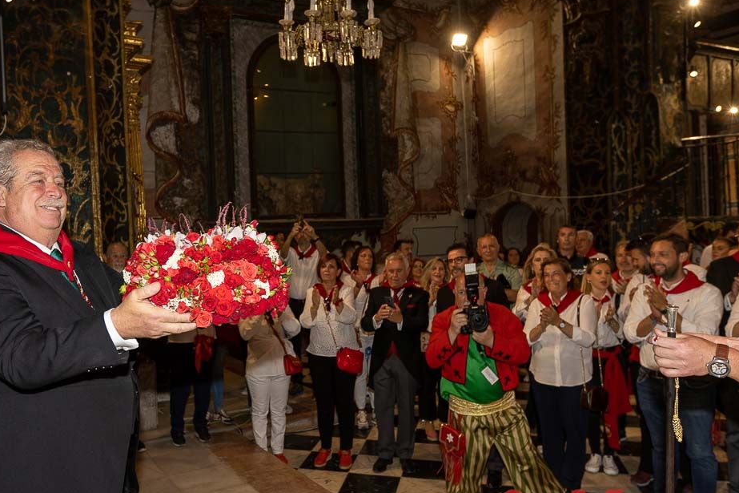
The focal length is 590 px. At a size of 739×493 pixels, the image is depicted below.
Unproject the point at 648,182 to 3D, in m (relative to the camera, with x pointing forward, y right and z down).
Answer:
(9.16, 4.46, -1.02)

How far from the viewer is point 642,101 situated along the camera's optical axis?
31.1 feet

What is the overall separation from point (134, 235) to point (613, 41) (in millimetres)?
8289

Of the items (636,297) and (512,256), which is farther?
(512,256)

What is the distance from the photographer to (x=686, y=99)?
30.8 ft

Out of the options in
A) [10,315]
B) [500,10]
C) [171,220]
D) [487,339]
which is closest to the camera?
[10,315]

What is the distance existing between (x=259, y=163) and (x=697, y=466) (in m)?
9.78

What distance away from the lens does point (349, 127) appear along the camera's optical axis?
12.7 meters

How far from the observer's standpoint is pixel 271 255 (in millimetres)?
2324

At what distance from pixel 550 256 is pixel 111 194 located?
4.06m

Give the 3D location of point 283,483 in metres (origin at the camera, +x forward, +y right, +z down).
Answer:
(4.34, -0.62, 1.73)

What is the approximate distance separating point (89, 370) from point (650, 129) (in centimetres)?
962

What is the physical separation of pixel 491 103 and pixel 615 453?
9.36m

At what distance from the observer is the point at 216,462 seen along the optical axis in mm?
4853

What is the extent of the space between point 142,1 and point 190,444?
27.0 feet

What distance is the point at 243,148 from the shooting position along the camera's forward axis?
1169 cm

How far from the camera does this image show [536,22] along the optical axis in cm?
1184

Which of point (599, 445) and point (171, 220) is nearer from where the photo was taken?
point (599, 445)

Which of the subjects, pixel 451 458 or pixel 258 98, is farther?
pixel 258 98

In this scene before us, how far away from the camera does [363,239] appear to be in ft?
40.9

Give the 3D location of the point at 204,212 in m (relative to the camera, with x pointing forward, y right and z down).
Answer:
(11.05, -3.00, -0.61)

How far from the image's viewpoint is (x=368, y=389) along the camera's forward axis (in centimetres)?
728

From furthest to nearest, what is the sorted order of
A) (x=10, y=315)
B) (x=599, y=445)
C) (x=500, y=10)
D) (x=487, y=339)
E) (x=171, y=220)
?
(x=500, y=10) → (x=171, y=220) → (x=599, y=445) → (x=487, y=339) → (x=10, y=315)
